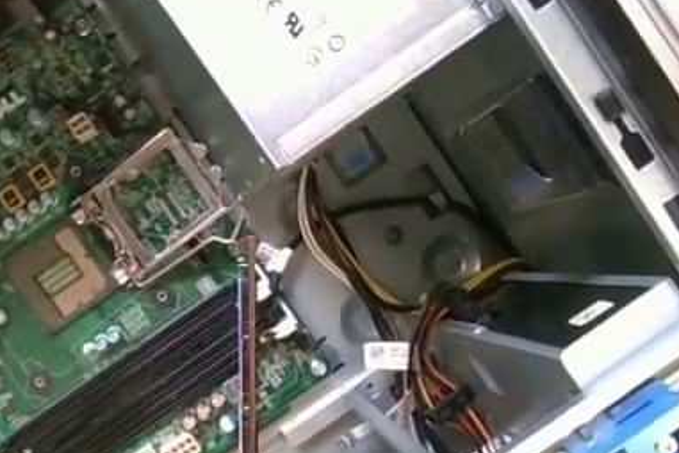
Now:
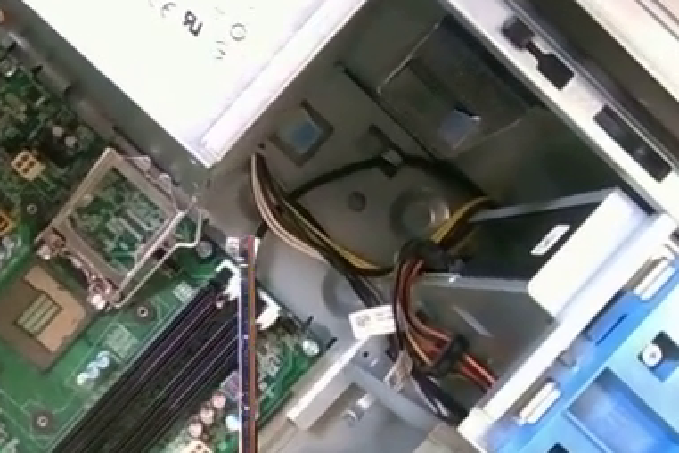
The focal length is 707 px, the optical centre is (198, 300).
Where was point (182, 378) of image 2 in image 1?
[187, 370]
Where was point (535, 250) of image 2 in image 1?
[573, 320]
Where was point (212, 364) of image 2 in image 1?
[219, 362]
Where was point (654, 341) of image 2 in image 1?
[673, 434]
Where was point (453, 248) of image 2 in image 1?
[483, 301]
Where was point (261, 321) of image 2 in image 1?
[276, 331]
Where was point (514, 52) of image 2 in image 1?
[601, 124]
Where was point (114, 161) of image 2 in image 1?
[169, 142]
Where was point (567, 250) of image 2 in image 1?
[607, 327]
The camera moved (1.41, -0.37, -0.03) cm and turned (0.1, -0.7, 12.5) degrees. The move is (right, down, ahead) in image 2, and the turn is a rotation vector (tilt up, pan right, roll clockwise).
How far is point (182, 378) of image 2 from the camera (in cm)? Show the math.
Match in image 1: (187, 370)
Lens distortion: small
Corrected for the turn = (187, 370) rotated by (-0.1, 0.7, -12.5) degrees = (211, 371)
Disparity in x = 211 - 182 = 29 px
Pixels from centre = 211 - 198 = 13 px
Depth = (focal length * move right - pixels from centre * move ahead) / disparity = (707 * 1.41 - 13 * (-0.03)) / 29 = (996.87 - (-0.39)) / 29 = 997.26 / 29 = 34.4 cm
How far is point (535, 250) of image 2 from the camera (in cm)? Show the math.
Match in image 1: (573, 320)
Lens distortion: small
Corrected for the turn = (573, 320) rotated by (-0.1, 0.7, -12.5) degrees = (580, 238)
Disparity in x = 580 - 535 = 45 px
Pixels from centre = 580 - 198 = 382 px
Depth = (focal length * move right - pixels from centre * move ahead) / disparity = (707 * 1.41 - 382 * (-0.03)) / 45 = (996.87 - (-11.46)) / 45 = 1008.33 / 45 = 22.4 cm
